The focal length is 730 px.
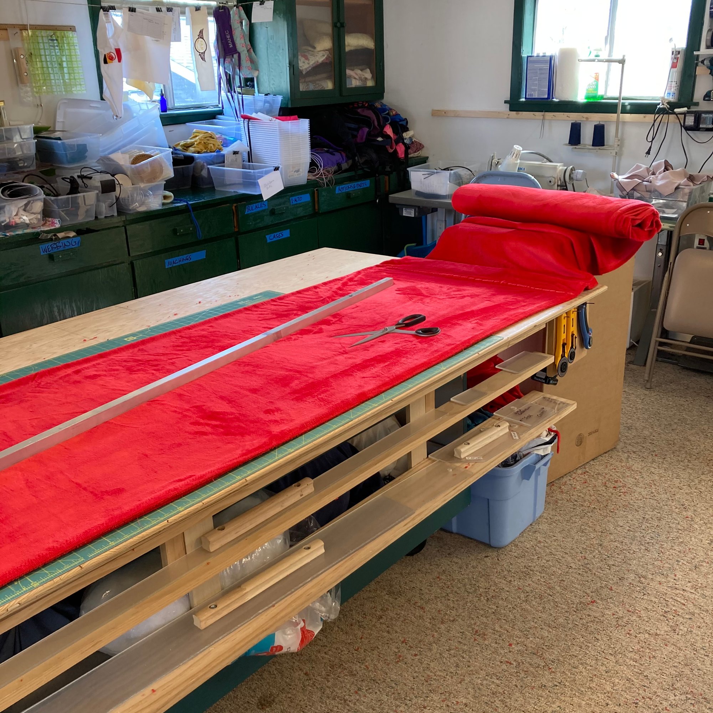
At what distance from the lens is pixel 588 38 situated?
4242 millimetres

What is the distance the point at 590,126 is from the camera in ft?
13.9

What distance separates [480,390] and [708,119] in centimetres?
282

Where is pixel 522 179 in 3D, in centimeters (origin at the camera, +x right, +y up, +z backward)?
(81, 87, -359)

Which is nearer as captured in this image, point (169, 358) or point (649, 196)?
point (169, 358)

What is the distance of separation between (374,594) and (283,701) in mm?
450

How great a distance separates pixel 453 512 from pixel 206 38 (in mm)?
3212

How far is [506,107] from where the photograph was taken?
4566 millimetres

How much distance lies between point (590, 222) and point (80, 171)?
2.40 meters

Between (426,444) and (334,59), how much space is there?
3.28m

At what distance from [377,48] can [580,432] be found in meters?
3.12

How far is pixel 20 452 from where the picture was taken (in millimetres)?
1217

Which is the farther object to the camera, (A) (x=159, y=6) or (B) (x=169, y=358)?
(A) (x=159, y=6)

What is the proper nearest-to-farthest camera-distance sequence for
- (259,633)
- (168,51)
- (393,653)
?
(259,633), (393,653), (168,51)

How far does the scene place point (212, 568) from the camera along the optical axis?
3.85 ft

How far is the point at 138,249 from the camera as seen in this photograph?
343 centimetres

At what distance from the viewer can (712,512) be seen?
2.53 metres

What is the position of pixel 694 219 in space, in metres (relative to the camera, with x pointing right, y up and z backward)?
(1.53, 0.62, -3.30)

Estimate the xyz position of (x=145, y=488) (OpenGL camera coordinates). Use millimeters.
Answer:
(-322, -202, -1116)

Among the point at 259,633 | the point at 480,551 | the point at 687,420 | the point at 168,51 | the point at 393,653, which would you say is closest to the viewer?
the point at 259,633

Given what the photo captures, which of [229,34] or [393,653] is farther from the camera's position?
[229,34]

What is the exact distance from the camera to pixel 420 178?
4277mm

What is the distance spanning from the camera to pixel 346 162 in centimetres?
443
